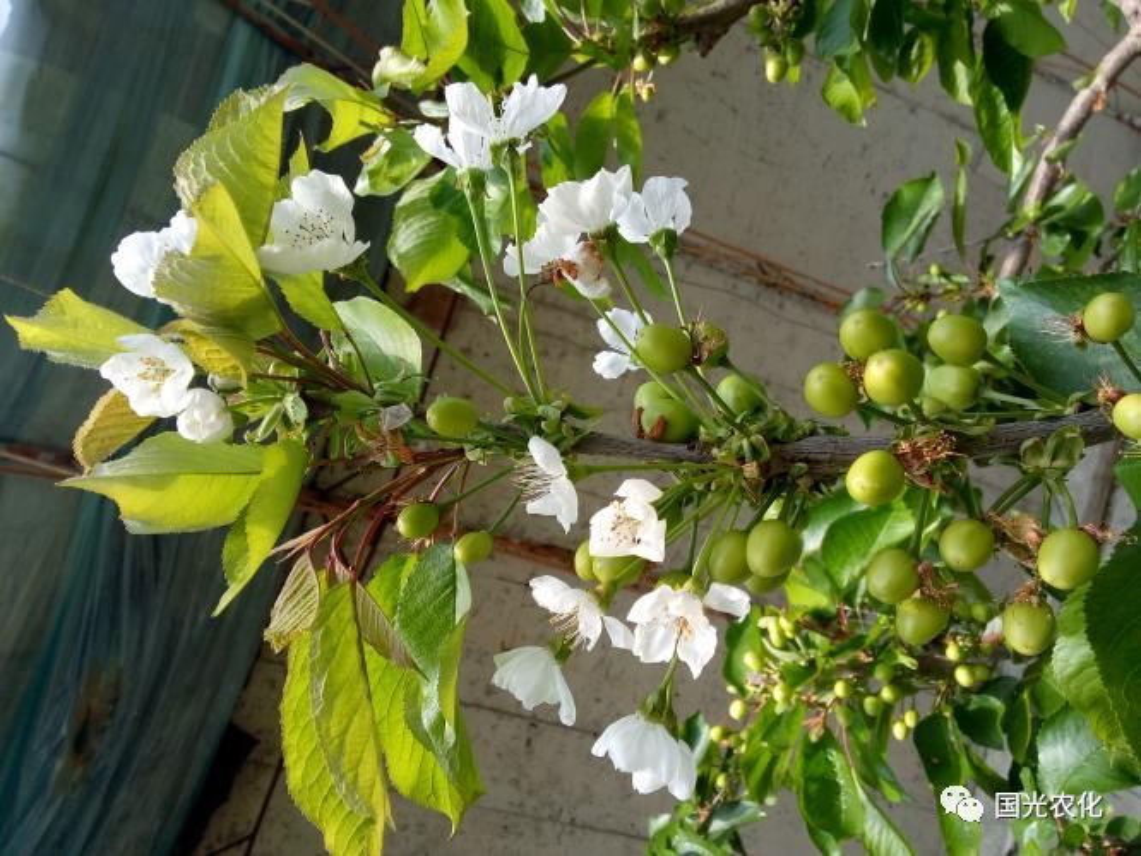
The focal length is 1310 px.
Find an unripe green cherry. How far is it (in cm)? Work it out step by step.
Pixel: (1068, 558)
Edges: (1042, 577), (1093, 540)
Span in the image = sqrt((1093 - 1042)^2 + (577 - 540)^2) = 63 px
Physical span ≈ 1.3 cm
Distance = focal length * physical span / span in the image = 1310 * 1.3 / 63 = 27.0 cm
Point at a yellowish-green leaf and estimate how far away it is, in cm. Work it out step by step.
Pixel: (177, 483)
Edges: (65, 487), (261, 478)
Span in the image = sqrt((261 - 65)^2 + (487 - 478)^2) = 196 px
Physical span ≈ 3.8 cm
Distance = focal length * physical span / span in the image = 1310 * 3.8 / 196 = 25.4 cm
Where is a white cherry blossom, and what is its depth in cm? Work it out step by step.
Pixel: (681, 624)
Edges: (631, 646), (747, 601)
Span in the image = sqrt((747 - 631)^2 + (646 - 601)^2) = 124 px
Physical span ≈ 2.9 cm
Distance = focal length * physical span / span in the image = 1310 * 2.9 / 124 = 30.6 cm
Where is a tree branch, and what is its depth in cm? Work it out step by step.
Pixel: (852, 447)
Edges: (579, 452), (1114, 432)
Span in the image = sqrt((1114 - 579)^2 + (452 - 432)^2) = 535 px
Physical span ≈ 11.9 cm
Distance = focal length * physical span / span in the image = 1310 * 11.9 / 535 = 29.1 cm
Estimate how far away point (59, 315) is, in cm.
26.3
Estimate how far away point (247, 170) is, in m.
0.245
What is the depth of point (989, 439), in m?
0.278
